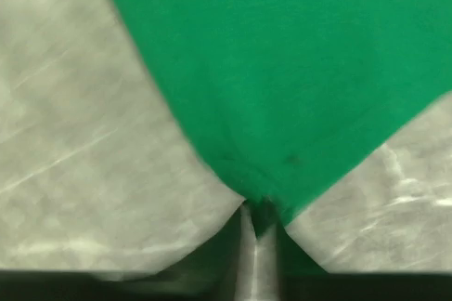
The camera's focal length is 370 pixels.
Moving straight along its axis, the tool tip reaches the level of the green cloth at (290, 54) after 9 centimetres.
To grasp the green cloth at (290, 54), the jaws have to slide right.
